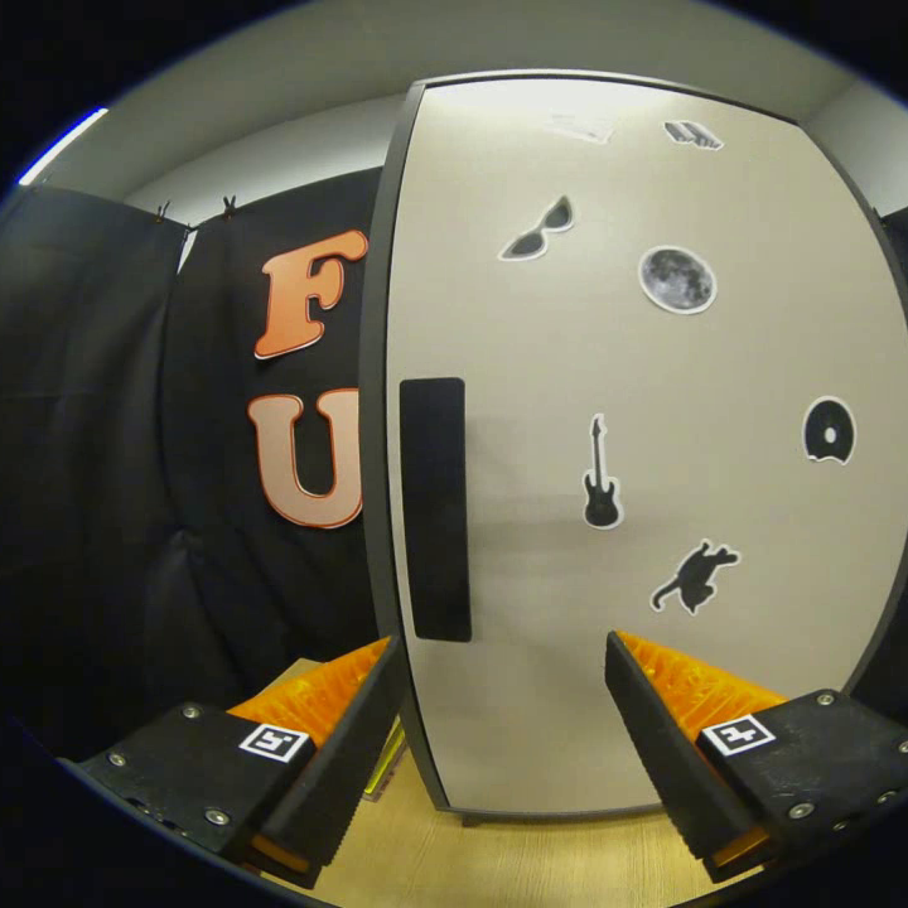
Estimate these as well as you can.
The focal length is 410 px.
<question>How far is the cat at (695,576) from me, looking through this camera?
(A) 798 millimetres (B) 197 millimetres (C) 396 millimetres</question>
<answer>(B)</answer>
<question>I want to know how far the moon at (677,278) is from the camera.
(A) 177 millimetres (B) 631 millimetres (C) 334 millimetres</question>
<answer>(A)</answer>
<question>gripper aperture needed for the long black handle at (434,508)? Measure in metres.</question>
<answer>0.027 metres</answer>
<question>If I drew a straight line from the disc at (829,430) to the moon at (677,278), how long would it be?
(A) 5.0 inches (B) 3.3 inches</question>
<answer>(A)</answer>
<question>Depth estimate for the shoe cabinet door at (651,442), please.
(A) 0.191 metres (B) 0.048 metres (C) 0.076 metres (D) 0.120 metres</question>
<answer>(A)</answer>
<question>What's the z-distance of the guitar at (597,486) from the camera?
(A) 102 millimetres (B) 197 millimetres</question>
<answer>(B)</answer>
